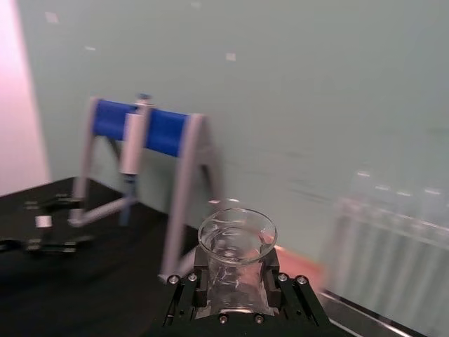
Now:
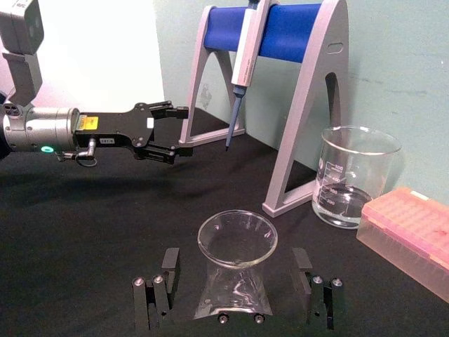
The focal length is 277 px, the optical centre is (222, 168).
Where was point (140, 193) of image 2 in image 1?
[34, 289]
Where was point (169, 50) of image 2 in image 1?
[49, 121]
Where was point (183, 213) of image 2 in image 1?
[86, 300]
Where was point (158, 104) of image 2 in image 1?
[48, 200]
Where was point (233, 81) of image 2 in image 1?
[124, 171]
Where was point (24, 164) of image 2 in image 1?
out of view
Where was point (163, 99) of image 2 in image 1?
[43, 168]
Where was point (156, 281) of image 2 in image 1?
on the gripper
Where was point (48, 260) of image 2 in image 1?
out of view
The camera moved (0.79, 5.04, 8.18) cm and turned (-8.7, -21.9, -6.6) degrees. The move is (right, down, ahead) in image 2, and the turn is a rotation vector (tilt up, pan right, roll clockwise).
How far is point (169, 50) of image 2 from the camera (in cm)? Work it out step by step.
In image 1: (49, 121)
Lens distortion: small
Corrected for the turn = (49, 121) rotated by (8.7, 21.9, 6.6) degrees = (177, 74)
Shift in y = 74 - 50 = 24 px
Pixels from centre = 74 - 168 = -94 px
Depth = (focal length * move down - pixels from centre * move ahead) / shift = (277 * 5.04 - (-94) * 8.18) / 24 = (1396.08 - (-768.92)) / 24 = 2165 / 24 = 90.2 cm
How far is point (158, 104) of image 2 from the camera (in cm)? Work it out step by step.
In image 1: (48, 200)
Lens distortion: small
Corrected for the turn = (48, 200) rotated by (8.7, 21.9, 6.6) degrees = (172, 144)
Shift in y = 144 - 104 = 40 px
Pixels from centre = 144 - 168 = -24 px
Depth = (focal length * move down - pixels from centre * move ahead) / shift = (277 * 5.04 - (-24) * 8.18) / 40 = (1396.08 - (-196.32)) / 40 = 1592.4 / 40 = 39.8 cm
